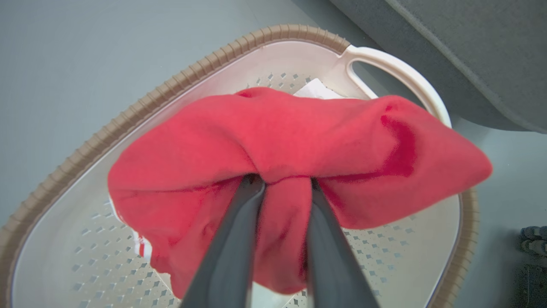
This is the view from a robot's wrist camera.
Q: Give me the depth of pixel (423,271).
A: 17 centimeters
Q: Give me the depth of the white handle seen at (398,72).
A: 16 centimeters
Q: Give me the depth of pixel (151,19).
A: 31 centimeters
